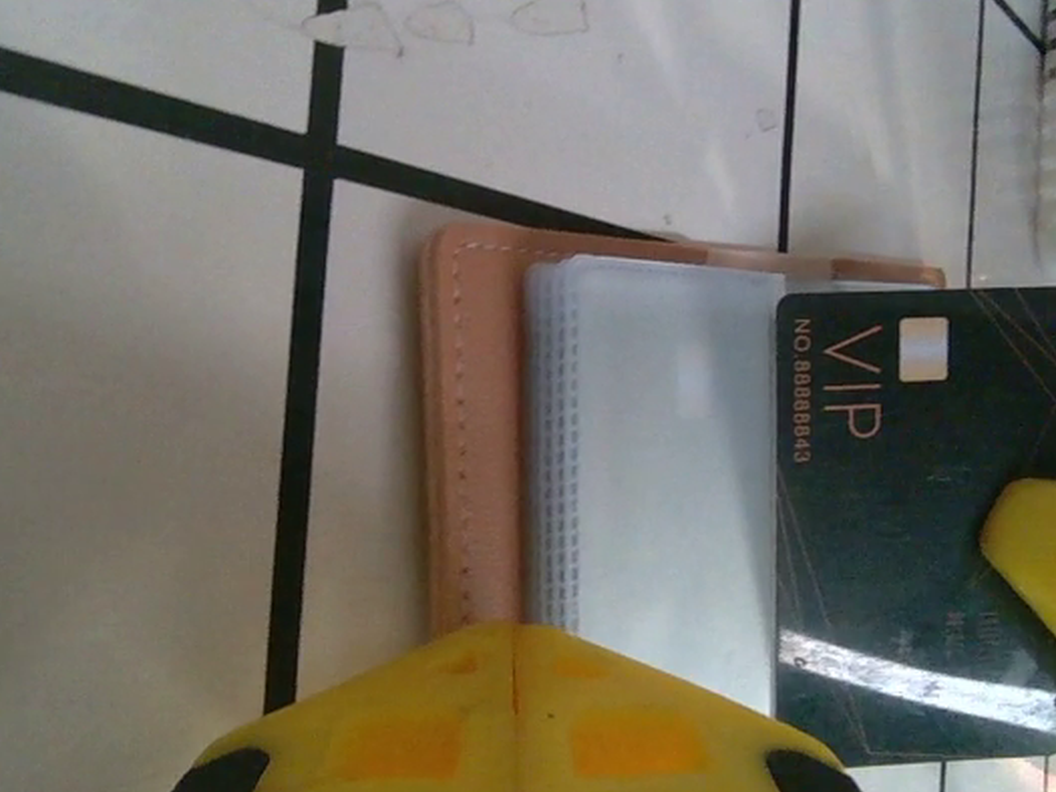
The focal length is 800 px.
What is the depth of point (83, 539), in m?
0.074
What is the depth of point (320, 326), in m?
0.090
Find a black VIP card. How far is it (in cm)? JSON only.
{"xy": [920, 513], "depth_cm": 13.8}
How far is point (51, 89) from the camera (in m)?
0.071
